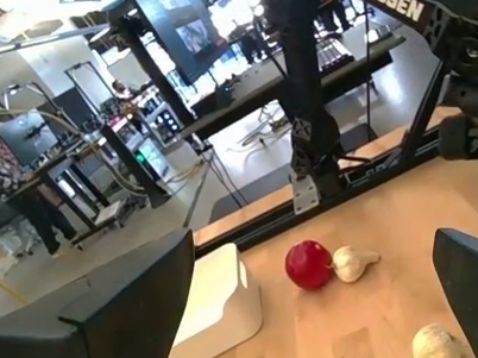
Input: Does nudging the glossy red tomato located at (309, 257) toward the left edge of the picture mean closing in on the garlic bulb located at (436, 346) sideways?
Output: no
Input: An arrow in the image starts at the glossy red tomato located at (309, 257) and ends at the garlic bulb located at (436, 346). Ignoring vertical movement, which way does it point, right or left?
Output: right
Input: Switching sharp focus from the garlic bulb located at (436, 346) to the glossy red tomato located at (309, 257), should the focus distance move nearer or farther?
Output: farther
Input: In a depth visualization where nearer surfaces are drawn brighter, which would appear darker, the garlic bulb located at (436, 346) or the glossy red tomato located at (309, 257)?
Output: the glossy red tomato
